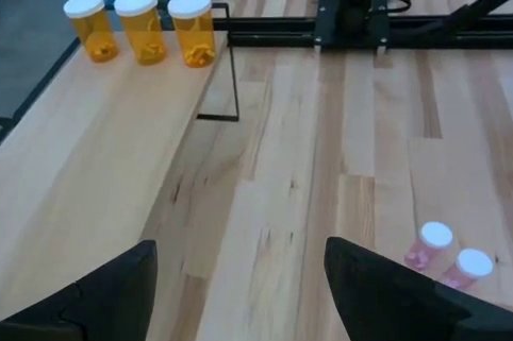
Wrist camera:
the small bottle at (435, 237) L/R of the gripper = right
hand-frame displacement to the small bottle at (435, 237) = right by 8.0 inches / down by 3.7 inches / forward by 7.6 inches
